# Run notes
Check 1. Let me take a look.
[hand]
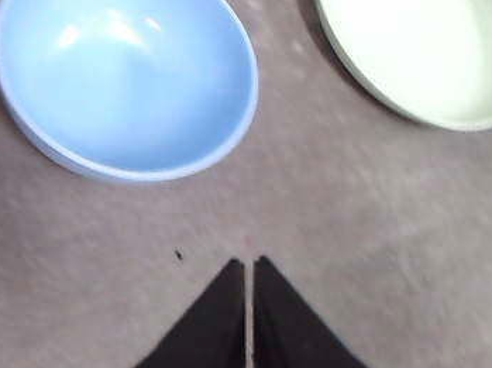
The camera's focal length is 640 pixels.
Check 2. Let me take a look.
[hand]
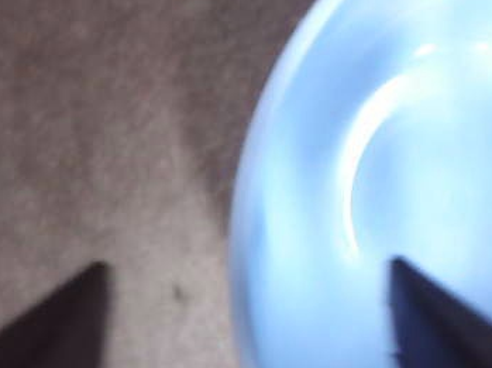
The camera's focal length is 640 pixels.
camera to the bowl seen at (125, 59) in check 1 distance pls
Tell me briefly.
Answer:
The bowl seen at (125, 59) in check 1 sits about 36.8 cm away.
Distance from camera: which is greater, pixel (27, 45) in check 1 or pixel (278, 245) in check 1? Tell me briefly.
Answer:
Pixel (278, 245) in check 1 is more distant.
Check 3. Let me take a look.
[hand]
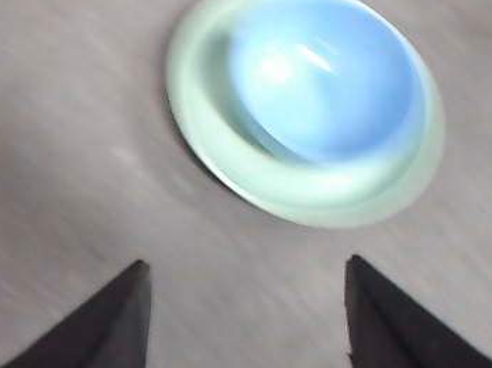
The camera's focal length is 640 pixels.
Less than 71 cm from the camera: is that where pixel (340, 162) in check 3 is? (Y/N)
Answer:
Y
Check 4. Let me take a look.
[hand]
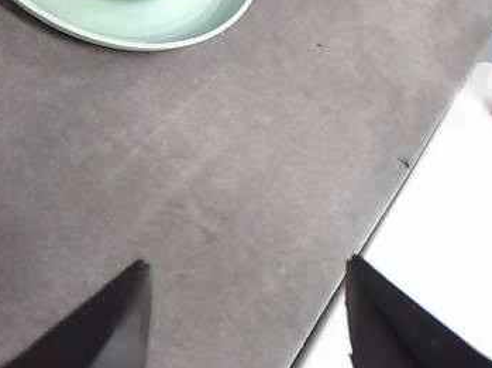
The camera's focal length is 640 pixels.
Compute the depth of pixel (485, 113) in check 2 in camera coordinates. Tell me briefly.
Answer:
Roughly 15.9 cm from the viewpoint.
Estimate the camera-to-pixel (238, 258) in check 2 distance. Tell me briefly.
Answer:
I'd say 10.6 cm.
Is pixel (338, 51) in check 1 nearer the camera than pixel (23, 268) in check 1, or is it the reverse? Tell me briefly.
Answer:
Pixel (23, 268) in check 1 is closer to the camera.
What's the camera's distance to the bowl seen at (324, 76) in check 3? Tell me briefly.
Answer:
The depth is 48.4 cm.
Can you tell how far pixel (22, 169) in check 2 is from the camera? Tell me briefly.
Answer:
Estimated at 14.9 cm.
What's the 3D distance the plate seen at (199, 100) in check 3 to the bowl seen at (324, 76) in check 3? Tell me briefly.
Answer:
That's roughly 10.4 cm.
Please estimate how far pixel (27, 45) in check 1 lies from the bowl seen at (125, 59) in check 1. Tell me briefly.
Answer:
That's roughly 5.9 cm.
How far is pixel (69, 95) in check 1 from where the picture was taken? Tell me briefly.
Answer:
34.7 cm, roughly.
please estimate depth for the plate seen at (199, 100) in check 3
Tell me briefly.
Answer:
44.6 cm from the camera.
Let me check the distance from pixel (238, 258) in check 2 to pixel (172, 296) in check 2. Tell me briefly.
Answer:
Approximately 5.8 cm.
